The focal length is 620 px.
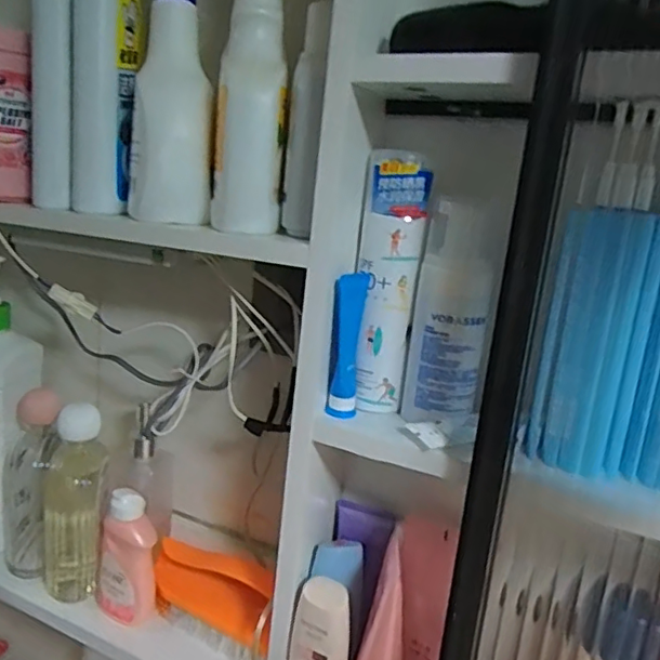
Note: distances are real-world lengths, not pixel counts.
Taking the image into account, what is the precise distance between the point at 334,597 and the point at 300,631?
43mm

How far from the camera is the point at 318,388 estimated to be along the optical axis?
0.413 metres

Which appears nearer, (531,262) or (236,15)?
(531,262)

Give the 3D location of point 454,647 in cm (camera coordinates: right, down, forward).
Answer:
(7.4, 19.0, 38.2)

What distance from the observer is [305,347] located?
15.95 inches

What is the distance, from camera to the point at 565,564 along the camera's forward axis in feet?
1.423

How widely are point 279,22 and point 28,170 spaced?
0.246m

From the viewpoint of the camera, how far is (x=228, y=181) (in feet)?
1.362

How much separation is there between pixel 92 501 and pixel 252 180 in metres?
0.316

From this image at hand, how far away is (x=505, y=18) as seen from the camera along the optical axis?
40.3cm

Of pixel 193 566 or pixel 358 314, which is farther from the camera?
pixel 193 566

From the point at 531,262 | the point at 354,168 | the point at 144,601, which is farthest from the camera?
the point at 144,601

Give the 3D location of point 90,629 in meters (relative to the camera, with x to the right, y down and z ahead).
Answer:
(-0.200, 0.249, 0.506)

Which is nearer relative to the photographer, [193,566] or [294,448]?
[294,448]

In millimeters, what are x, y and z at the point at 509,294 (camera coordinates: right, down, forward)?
(95, -19, 338)

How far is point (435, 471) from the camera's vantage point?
1.256 ft

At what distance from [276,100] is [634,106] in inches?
8.51

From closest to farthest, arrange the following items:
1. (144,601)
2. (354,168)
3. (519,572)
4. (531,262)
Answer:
(531,262) < (354,168) < (519,572) < (144,601)

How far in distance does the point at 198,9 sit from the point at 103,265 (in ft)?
0.738

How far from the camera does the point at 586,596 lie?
429 millimetres

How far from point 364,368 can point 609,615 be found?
0.225 m

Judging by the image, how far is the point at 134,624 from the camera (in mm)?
508

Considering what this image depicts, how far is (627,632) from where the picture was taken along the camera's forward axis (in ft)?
1.375
